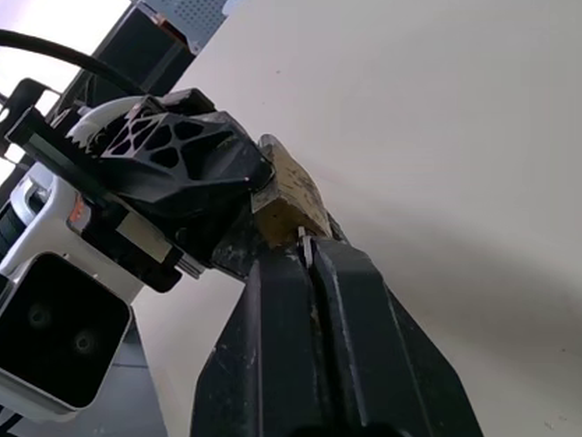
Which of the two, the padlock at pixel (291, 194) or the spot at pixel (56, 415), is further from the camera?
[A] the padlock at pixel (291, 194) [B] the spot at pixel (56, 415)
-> B
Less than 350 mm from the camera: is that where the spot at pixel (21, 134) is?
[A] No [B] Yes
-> B
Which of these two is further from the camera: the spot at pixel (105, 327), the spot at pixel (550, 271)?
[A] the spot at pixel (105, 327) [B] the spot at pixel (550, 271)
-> B
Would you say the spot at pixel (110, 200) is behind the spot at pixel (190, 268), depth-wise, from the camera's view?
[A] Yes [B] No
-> B
